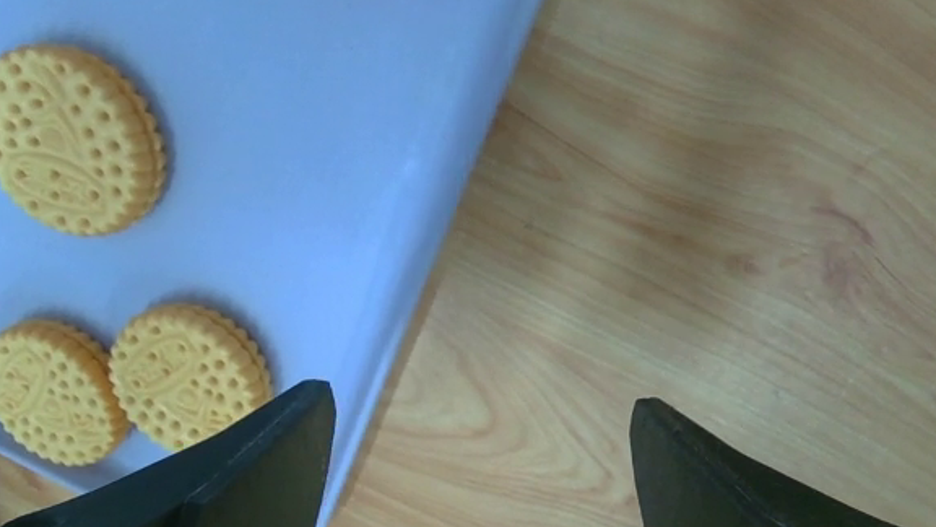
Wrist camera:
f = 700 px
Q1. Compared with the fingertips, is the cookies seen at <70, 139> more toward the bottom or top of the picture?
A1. top

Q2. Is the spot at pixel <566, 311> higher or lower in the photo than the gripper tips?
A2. higher

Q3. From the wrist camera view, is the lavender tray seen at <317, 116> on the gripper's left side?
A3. yes

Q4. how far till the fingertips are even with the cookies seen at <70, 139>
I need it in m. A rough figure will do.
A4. 0.06 metres

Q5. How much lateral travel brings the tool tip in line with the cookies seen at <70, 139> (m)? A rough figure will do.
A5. 0.10 metres to the left

